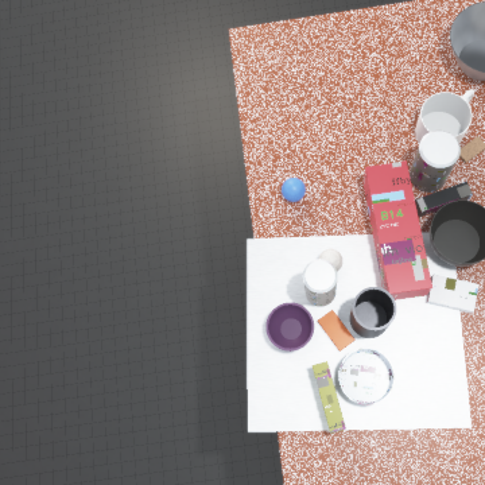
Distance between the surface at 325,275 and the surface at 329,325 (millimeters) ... 138
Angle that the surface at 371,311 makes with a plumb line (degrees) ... 89
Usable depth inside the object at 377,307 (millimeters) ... 107
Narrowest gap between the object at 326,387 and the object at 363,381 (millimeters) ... 9
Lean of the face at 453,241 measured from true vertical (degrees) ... 90
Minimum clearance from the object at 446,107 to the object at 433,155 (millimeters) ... 12
